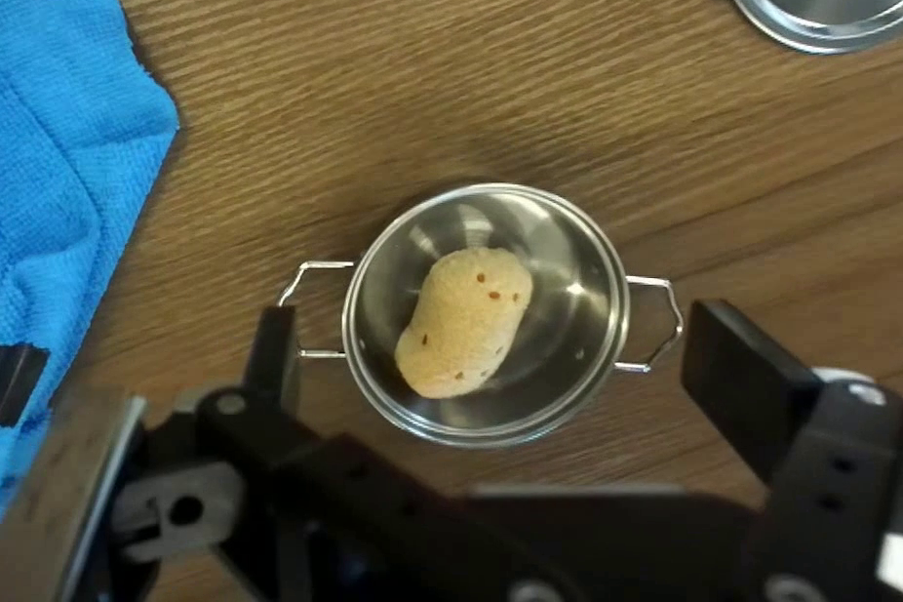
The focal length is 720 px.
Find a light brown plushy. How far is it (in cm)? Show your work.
Pixel: (464, 325)
Endpoints: (431, 398), (495, 248)
Size in pixels = √((495 − 431)² + (398 − 248)²) = 163 px
Actual size ≈ 6.2 cm
Distance from the camera = focal length × actual size ÷ size in pixels = 720 × 6.2 ÷ 163 = 27.4 cm
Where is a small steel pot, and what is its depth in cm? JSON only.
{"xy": [579, 358], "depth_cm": 27.2}
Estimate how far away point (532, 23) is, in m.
0.25
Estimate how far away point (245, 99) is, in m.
0.26
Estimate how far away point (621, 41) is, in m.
0.26
